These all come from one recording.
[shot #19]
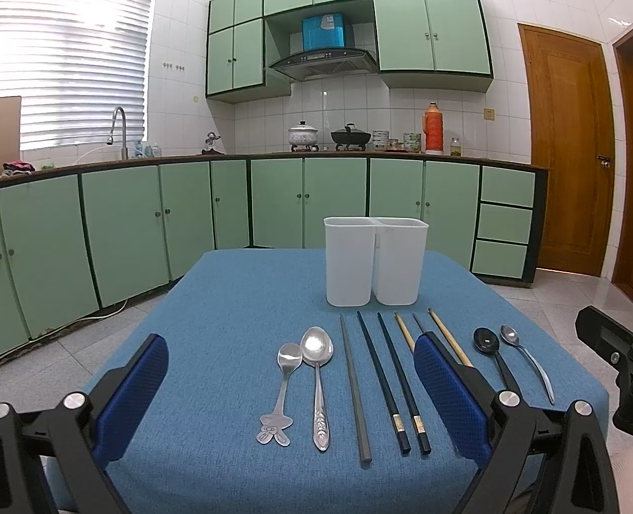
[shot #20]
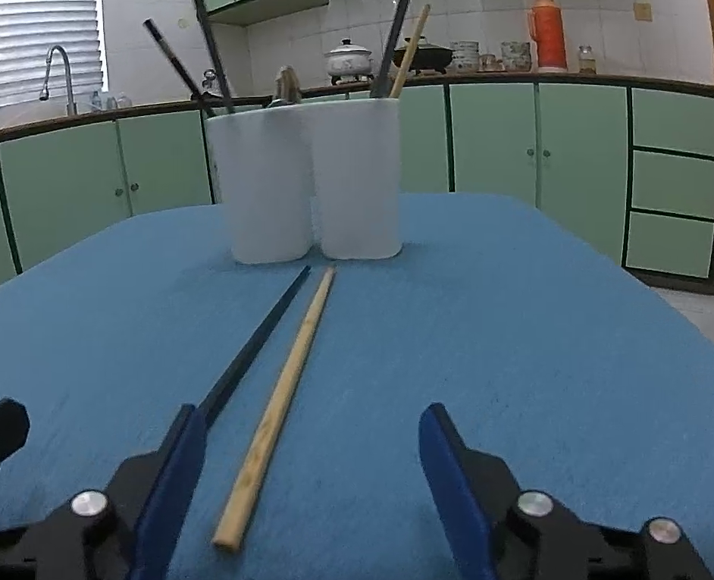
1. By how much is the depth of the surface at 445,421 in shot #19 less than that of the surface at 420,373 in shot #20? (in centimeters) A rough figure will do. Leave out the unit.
12
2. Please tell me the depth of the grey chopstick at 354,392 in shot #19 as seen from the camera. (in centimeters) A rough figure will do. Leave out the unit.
27
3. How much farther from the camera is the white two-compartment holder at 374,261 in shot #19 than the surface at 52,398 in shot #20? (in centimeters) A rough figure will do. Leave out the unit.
25
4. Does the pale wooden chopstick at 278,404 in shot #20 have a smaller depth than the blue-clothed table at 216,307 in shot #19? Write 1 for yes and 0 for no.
1
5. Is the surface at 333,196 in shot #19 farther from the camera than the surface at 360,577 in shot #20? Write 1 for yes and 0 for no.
1
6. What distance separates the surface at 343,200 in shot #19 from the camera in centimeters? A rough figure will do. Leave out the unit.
202
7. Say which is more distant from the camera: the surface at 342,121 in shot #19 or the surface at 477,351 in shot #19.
surface at 342,121 in shot #19
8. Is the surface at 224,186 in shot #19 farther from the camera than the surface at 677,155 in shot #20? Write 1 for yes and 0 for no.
1
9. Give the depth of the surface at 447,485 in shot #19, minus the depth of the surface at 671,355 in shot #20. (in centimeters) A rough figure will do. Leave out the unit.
-3
